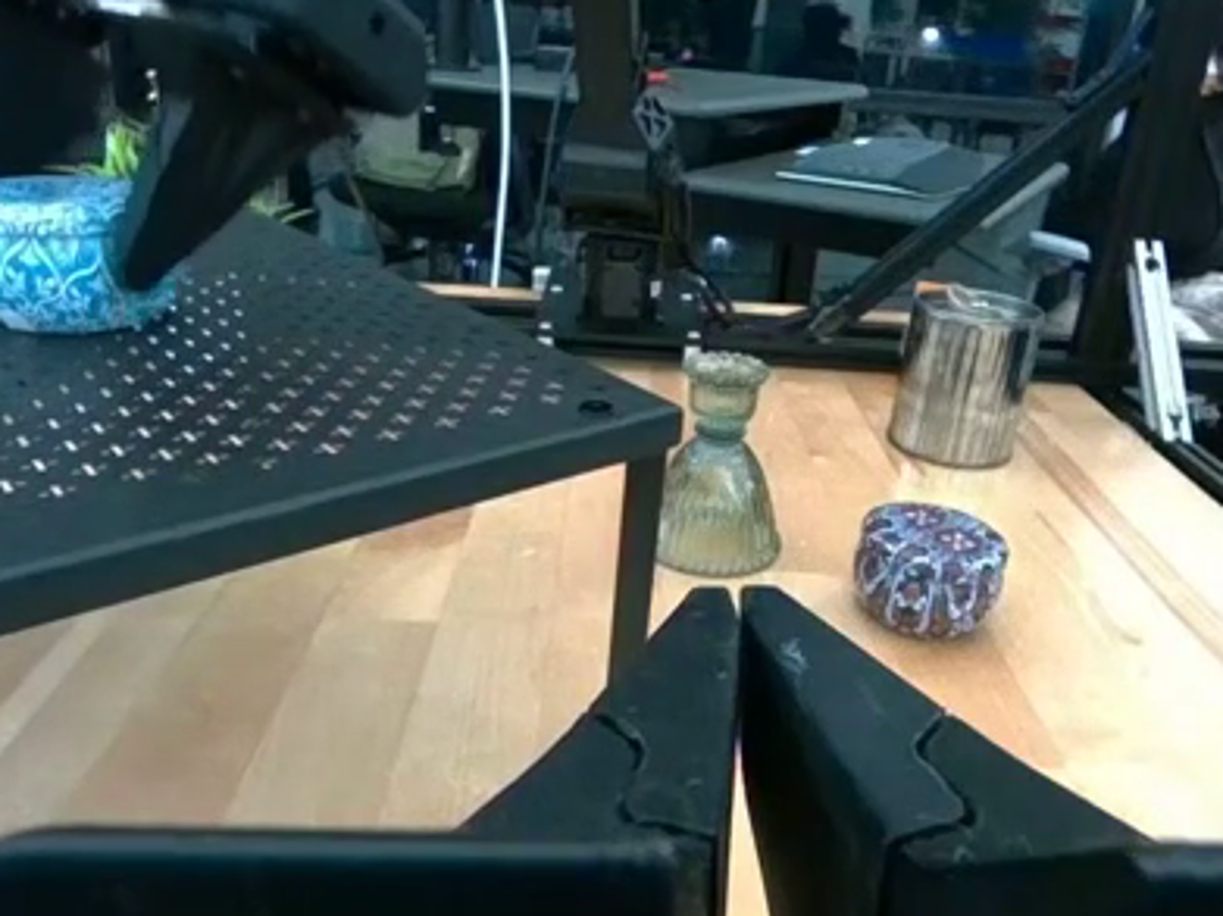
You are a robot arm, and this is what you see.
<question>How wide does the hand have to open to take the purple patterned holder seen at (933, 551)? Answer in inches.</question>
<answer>2.3 in.</answer>
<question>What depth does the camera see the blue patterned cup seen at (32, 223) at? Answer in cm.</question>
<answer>28.1 cm.</answer>
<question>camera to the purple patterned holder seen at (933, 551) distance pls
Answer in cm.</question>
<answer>41.6 cm.</answer>
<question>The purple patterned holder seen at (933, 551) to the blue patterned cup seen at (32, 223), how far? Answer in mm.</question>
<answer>338 mm.</answer>
